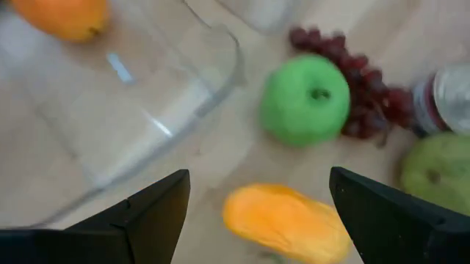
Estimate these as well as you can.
If rows were numbered upward starting from the bottom edge, which of the yellow-orange mango at pixel <286, 219> or the orange at pixel <63, 17> would be in a lower-numbered row?
(a) the yellow-orange mango
(b) the orange
a
Interpolating halfway from the yellow-orange mango at pixel <286, 219> toward the orange at pixel <63, 17>, is the new point to the right or left of where you started?
(a) left
(b) right
a
Which way should the orange at pixel <63, 17> be pushed to move it toward the middle of the photo, right or left?
(a) left
(b) right
b
